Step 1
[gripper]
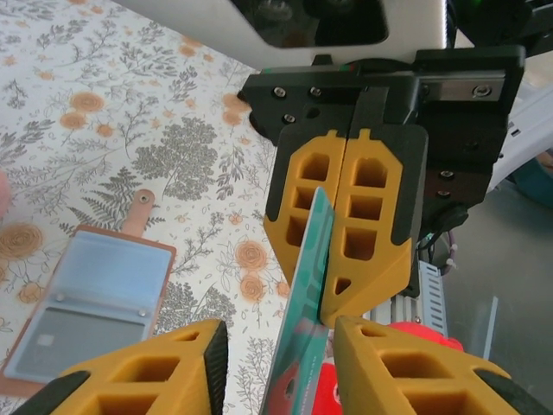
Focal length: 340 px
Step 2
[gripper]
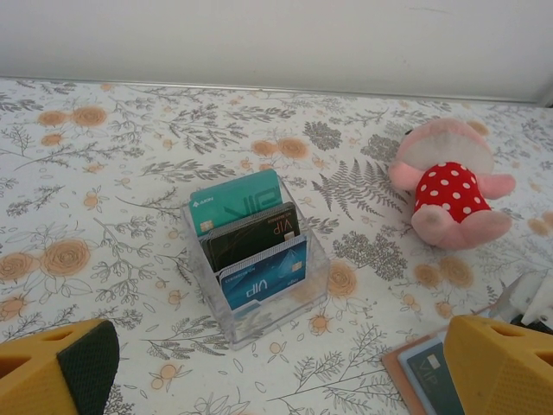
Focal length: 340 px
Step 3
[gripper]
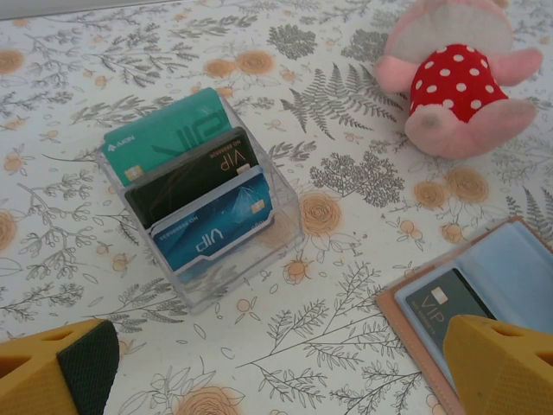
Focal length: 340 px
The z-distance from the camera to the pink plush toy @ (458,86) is 29 centimeters.
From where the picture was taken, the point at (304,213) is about 29 centimeters away.
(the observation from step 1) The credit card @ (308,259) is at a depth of 10 centimeters.
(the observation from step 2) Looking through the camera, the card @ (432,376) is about 30 centimeters away.
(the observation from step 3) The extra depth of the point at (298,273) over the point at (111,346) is 17 centimeters.
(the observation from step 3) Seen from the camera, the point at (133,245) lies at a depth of 27 centimeters.
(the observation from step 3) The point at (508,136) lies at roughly 27 centimeters from the camera.
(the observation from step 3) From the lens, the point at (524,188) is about 32 centimeters away.
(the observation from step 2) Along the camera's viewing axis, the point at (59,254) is 31 centimeters out.
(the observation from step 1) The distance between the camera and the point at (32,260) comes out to 32 centimeters.
